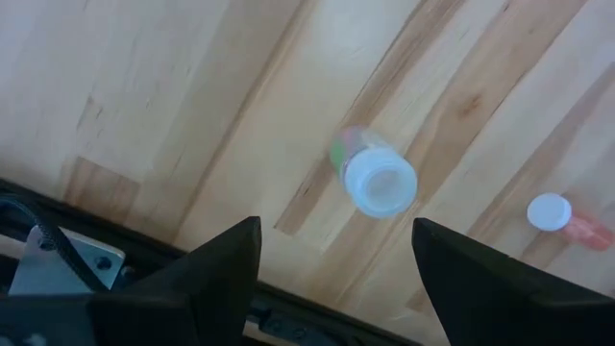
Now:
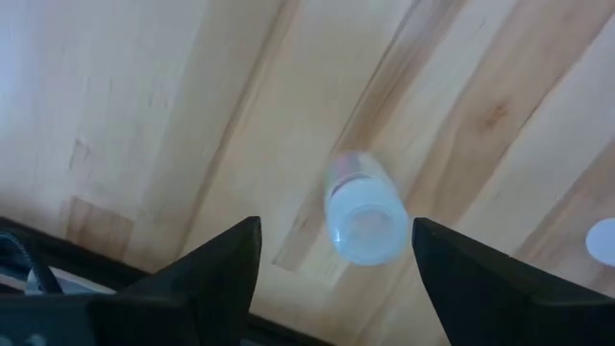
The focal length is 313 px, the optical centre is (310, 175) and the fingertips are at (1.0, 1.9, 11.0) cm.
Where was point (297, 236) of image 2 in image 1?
[299, 202]
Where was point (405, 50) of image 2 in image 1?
[406, 47]
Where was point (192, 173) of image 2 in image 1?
[206, 141]
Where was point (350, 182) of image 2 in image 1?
[364, 150]
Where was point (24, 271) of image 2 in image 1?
[23, 229]
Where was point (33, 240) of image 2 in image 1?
[32, 201]
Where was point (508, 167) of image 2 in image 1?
[476, 151]
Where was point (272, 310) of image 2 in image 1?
[270, 274]
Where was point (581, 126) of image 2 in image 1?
[533, 118]
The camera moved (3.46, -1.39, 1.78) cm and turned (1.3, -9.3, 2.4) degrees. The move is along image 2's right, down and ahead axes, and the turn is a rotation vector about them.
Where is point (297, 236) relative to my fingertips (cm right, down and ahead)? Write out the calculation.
Match in image 1: (299, 202)
Lens distortion: small
With the camera's turn undone = (299, 202) rotated by (-1.3, 9.3, -2.4) degrees = (351, 209)
Disparity in x = 351 − 297 = 54 px
Pixels from centre = 351 − 310 = 41 px
Depth = (focal length × move right − pixels from centre × move ahead) ÷ disparity = (313 × 3.46 − 41 × 1.78) ÷ 54 = (1082.98 − 72.98) ÷ 54 = 1010 ÷ 54 = 18.7 cm
Right of the camera = (x − centre x) × depth ÷ focal length = (297 − 310) × 18.7 ÷ 313 = -0.8 cm
Down from the camera = (y − centre y) × depth ÷ focal length = (236 − 175) × 18.7 ÷ 313 = 3.6 cm
From the fingertips = (right, down, depth) − fingertips = (-0.8, 3.6, 18.7) − (1.0, 1.9, 11.0) = (-1.8, 1.7, 7.7) cm
Between the fingers? no
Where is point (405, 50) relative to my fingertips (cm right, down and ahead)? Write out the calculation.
Match in image 1: (406, 47)
Lens distortion: small
With the camera's turn undone = (406, 47) rotated by (-1.3, 9.3, -2.4) degrees = (458, 42)
Disparity in x = 458 − 405 = 53 px
Pixels from centre = 458 − 310 = 148 px
Depth = (focal length × move right − pixels from centre × move ahead) ÷ disparity = (313 × 3.46 − 148 × 1.78) ÷ 53 = (1082.98 − 263.44) ÷ 53 = 819.54 ÷ 53 = 15.5 cm
Right of the camera = (x − centre x) × depth ÷ focal length = (405 − 310) × 15.5 ÷ 313 = 4.7 cm
Down from the camera = (y − centre y) × depth ÷ focal length = (50 − 175) × 15.5 ÷ 313 = -6.2 cm
From the fingertips = (right, down, depth) − fingertips = (4.7, -6.2, 15.5) − (1.0, 1.9, 11.0) = (3.7, -8.1, 4.5) cm
Between the fingers? no
